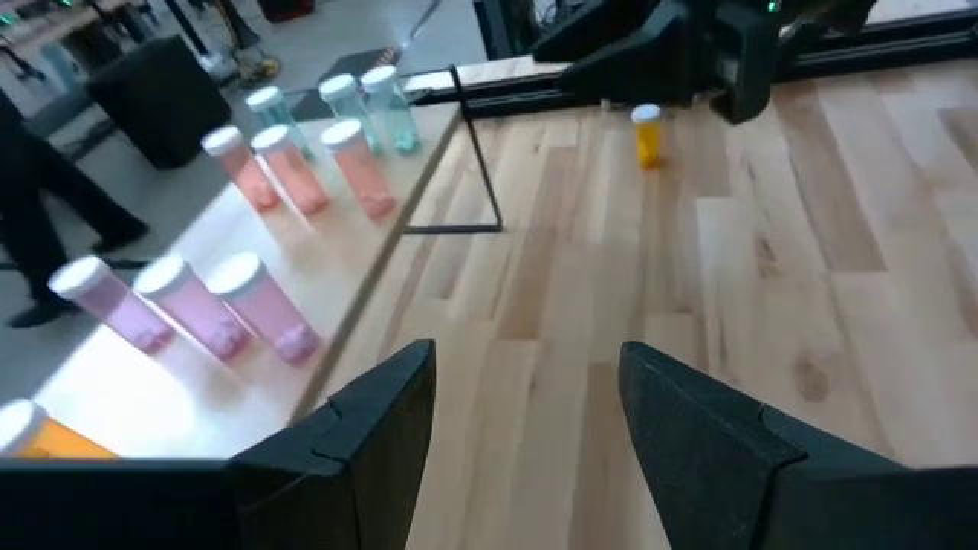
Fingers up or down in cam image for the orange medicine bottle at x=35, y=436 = Down
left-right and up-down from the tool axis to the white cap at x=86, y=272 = Left: 228 millimeters, down: 31 millimeters
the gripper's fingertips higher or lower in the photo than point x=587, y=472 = Higher
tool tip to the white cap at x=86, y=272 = 275 millimeters
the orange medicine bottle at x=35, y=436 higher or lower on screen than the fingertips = Lower
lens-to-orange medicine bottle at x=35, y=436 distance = 196 millimeters
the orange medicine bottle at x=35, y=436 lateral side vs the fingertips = Left
